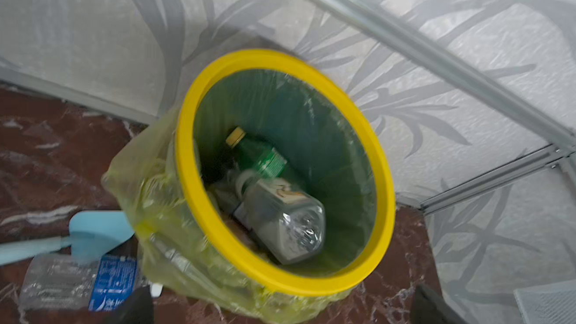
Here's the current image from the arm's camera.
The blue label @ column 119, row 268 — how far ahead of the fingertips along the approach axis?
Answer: 224 millimeters
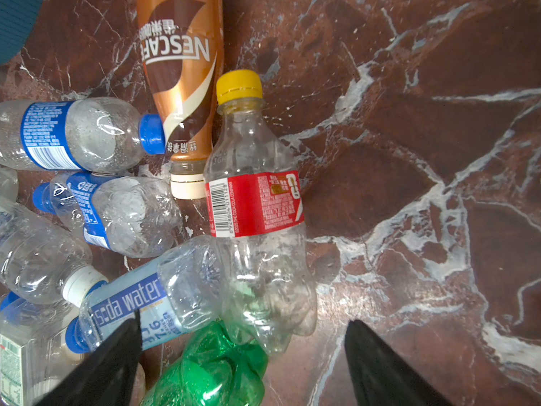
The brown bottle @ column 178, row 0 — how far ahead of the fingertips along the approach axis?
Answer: 117 millimeters
